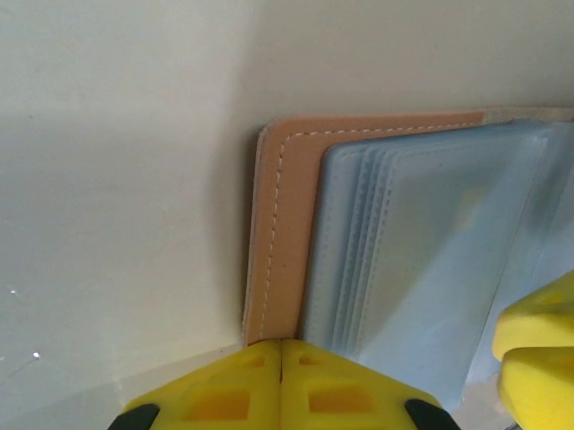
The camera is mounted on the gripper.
[request] Can you tell me whether pixel (51, 365) or pixel (424, 343) is closer to the camera?
[reply] pixel (51, 365)
[request] Please compare pixel (494, 304) and pixel (122, 268) and say which is nearer to the camera.
[reply] pixel (122, 268)
[request] Please tell me the depth of pixel (270, 371) as seen from the camera. [cm] Leave out the unit.
[reply] 7.5
[request] Quick sanity check: pixel (441, 143) more than 10 centimetres out from the camera? Write 1 for yes and 0 for no.
[reply] 0
